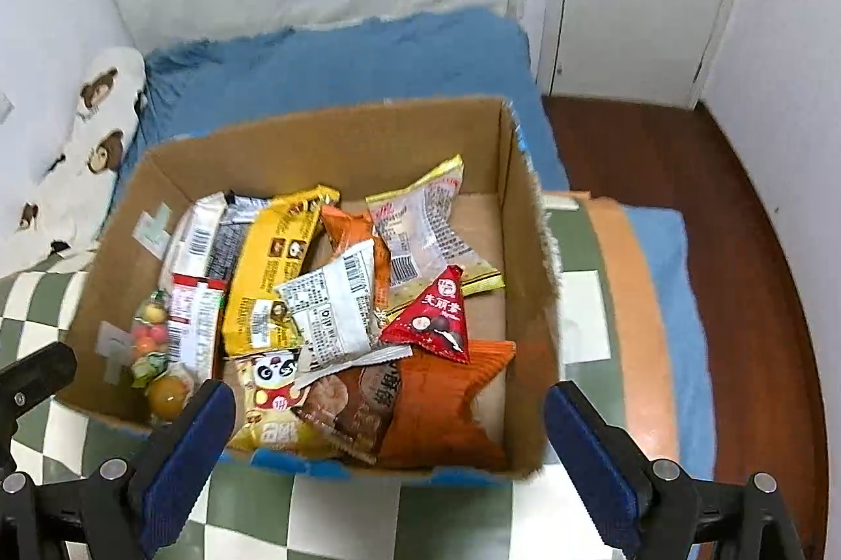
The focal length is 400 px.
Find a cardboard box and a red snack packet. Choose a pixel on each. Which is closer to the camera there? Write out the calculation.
Cardboard box: at (374, 148), depth ≈ 31.9 cm
Red snack packet: at (432, 322), depth ≈ 25.4 cm
Depths: 25.4 < 31.9
Closer: red snack packet
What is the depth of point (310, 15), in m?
1.27
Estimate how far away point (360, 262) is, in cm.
28.4
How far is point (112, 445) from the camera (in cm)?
29.4
